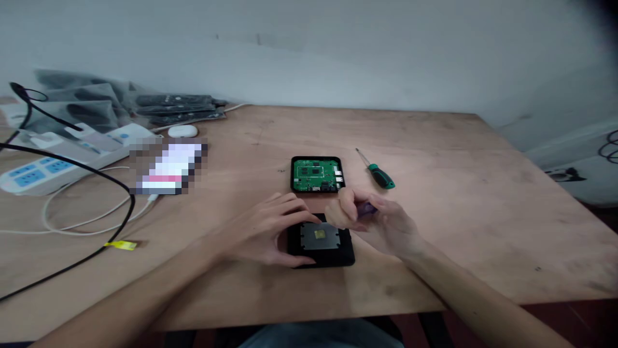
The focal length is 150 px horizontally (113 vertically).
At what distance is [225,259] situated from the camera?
20.0cm

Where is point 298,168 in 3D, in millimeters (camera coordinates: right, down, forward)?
(-22, -20, 334)

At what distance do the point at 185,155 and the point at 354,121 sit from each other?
0.453 metres

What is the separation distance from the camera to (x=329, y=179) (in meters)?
0.320

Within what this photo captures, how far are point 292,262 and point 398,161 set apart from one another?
1.177 ft

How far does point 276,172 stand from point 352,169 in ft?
0.569

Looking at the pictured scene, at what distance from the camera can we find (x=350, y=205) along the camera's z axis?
0.584ft

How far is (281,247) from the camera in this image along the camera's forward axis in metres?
0.256

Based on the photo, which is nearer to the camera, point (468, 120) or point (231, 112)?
point (231, 112)

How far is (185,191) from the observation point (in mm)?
345

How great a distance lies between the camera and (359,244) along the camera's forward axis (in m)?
0.261

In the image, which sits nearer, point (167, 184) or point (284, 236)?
point (284, 236)

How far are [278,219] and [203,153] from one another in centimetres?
29.9

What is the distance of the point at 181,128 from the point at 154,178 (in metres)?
0.167

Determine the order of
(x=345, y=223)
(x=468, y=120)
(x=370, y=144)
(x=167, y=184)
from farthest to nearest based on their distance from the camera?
(x=468, y=120)
(x=370, y=144)
(x=167, y=184)
(x=345, y=223)

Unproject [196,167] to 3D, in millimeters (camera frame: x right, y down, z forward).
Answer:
(-263, -24, 358)

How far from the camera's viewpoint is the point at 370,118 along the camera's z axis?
0.464 meters

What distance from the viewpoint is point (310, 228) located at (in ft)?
0.859

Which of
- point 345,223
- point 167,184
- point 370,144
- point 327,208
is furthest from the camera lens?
point 370,144

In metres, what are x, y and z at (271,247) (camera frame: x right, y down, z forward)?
(-0.051, 0.131, 0.209)

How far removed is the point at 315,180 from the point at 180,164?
29.5 centimetres

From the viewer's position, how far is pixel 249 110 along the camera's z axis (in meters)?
0.450

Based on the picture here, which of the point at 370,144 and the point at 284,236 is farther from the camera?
the point at 370,144
